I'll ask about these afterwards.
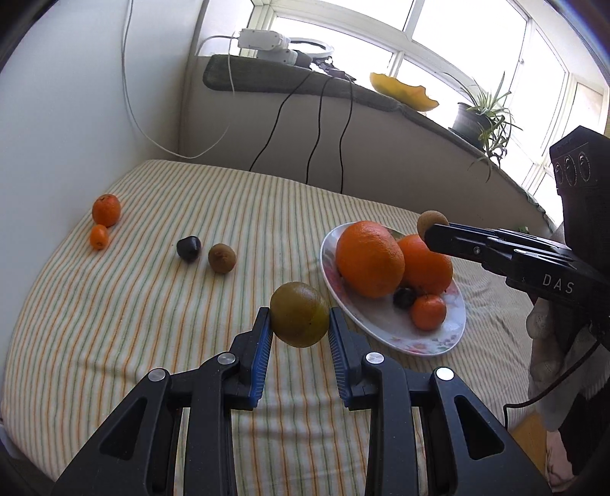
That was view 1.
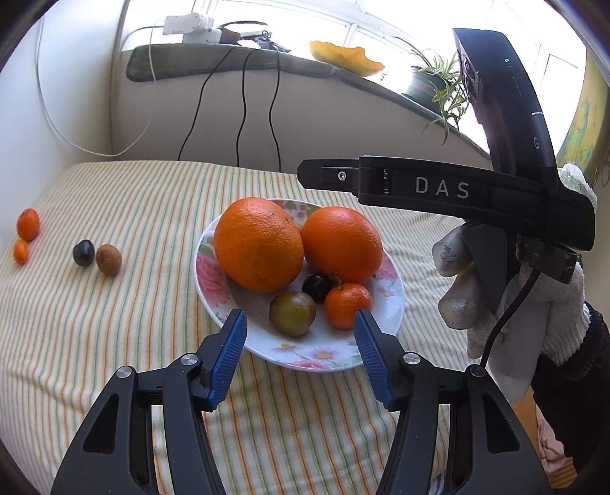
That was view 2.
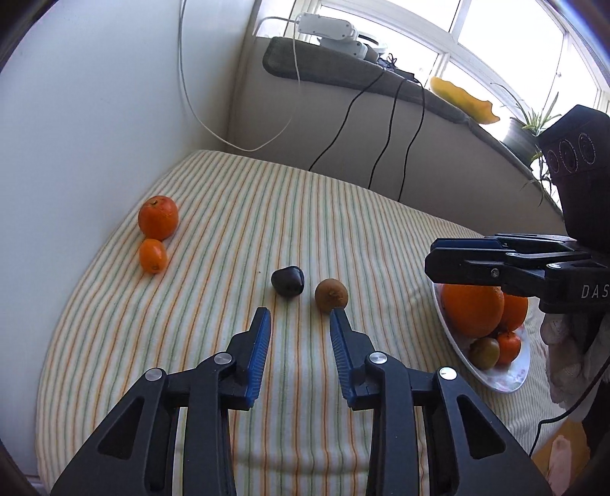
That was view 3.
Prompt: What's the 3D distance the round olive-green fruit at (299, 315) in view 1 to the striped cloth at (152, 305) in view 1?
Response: approximately 13.5 centimeters

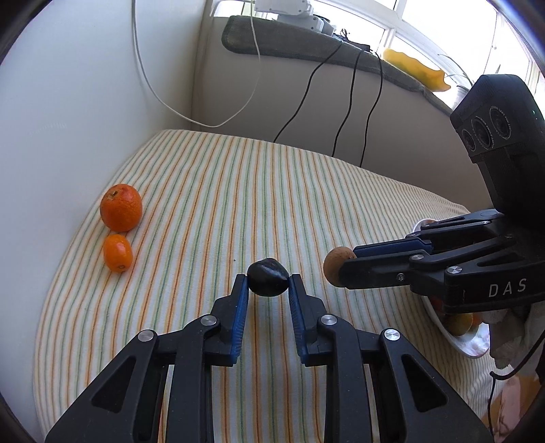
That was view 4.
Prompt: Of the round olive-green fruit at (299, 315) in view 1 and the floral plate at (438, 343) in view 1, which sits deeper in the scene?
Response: the floral plate

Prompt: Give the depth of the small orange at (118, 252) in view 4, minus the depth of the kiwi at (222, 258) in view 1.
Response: -8.3 centimeters

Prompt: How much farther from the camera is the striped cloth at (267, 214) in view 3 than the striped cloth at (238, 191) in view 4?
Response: 3.8 centimeters

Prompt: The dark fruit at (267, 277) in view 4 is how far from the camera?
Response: approximately 11.7 centimeters

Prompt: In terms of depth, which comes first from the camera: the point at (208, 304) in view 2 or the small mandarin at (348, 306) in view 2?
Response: the point at (208, 304) in view 2

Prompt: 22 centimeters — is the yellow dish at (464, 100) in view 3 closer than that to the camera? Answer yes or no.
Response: no

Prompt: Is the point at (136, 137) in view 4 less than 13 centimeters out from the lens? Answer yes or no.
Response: no

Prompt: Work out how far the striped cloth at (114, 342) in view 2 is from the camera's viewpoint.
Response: approximately 12.1 centimeters

